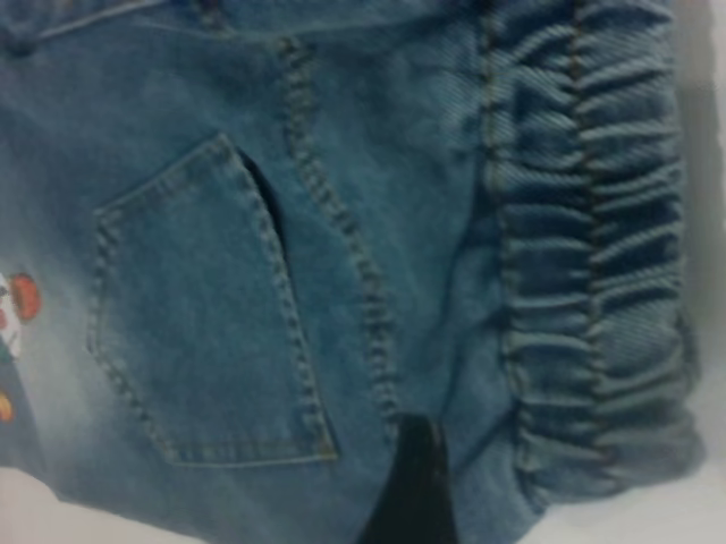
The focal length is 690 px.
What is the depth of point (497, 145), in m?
0.155
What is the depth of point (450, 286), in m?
0.173
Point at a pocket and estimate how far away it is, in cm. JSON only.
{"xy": [197, 337], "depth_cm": 26.7}
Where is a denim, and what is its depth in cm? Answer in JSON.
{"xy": [301, 223], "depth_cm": 21.2}
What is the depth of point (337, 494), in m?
0.234
